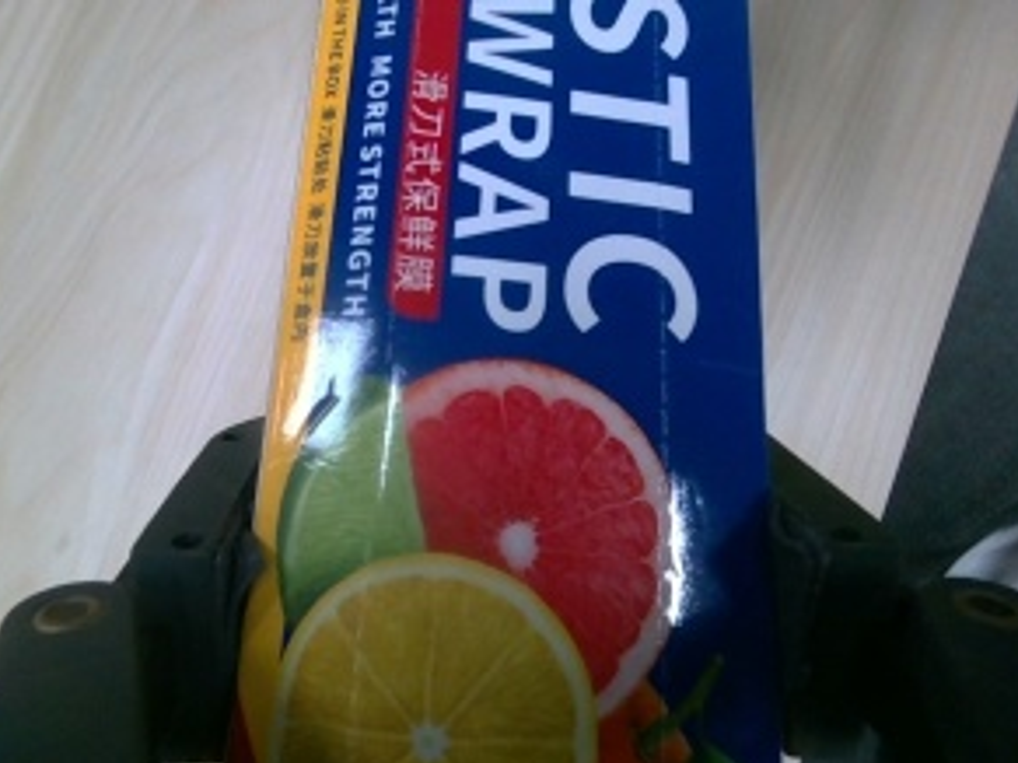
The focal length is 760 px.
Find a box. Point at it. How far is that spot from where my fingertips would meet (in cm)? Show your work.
Where the fingertips would meet: pixel (474, 470), depth ≈ 11.4 cm
Box: pixel (509, 666), depth ≈ 7.5 cm
Ahead = object depth - fingertip depth = 7.5 - 11.4 = -3.9 cm
Right of the fingertips ≈ 0.0 cm
Down from the fingertips ≈ 1.7 cm
Straight-line distance = √(ahead² + right² + down²) = √((-3.9)² + 0.0² + 1.7²) = 4.3 cm
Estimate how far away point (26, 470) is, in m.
0.218
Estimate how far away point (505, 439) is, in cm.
8.0
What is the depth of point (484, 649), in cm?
7.5
